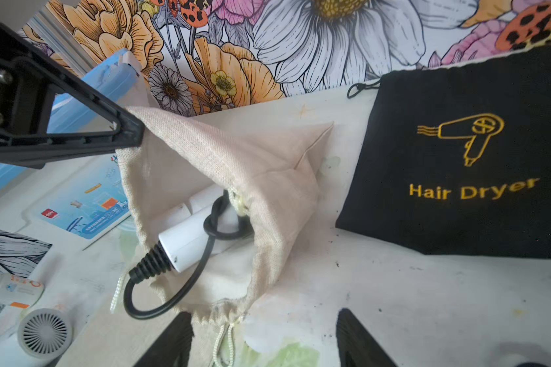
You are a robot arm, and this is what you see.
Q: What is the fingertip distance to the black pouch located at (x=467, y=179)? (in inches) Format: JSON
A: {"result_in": 9.1}
